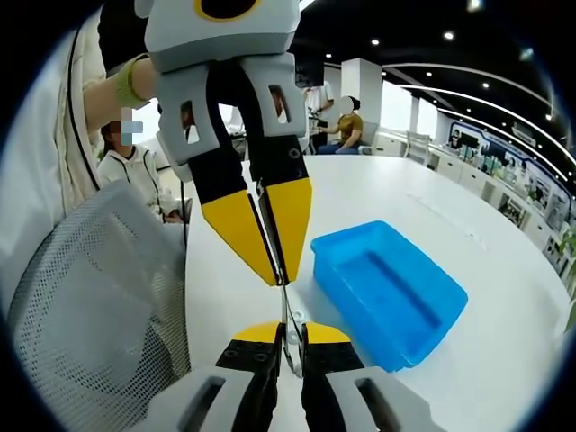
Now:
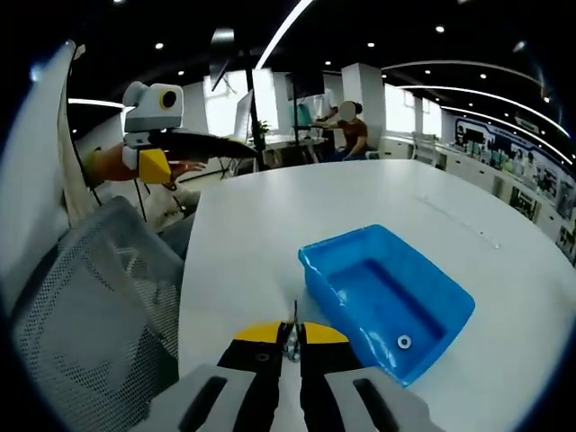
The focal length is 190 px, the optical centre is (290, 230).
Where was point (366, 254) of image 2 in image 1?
[370, 247]
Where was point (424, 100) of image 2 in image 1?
[421, 100]
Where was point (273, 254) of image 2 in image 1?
hidden
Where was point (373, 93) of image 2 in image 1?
[372, 89]
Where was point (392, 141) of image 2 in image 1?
[386, 138]
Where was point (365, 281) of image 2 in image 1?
[368, 272]
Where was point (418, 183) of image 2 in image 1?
[412, 182]
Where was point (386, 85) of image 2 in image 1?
[385, 83]
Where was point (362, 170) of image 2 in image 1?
[358, 165]
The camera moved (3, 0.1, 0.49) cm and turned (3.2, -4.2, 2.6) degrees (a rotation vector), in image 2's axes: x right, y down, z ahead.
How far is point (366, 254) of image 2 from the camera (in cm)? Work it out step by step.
Match in image 1: (370, 247)
Lens distortion: small
Without the rotation = (370, 247) rotated by (-3.2, 4.2, -2.6) degrees = (388, 254)
Shift in x = 388 - 366 = 22 px
Pixels from centre = 388 - 290 = 98 px
Depth = (focal length * move right - pixels from centre * move ahead) / shift = (190 * 3 - 98 * 0.49) / 22 = (570 - 48.02) / 22 = 521.98 / 22 = 23.7 cm
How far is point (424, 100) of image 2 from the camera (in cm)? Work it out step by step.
Match in image 1: (421, 100)
Lens distortion: too large to triangulate
Depth by eye ~ 373.1 cm
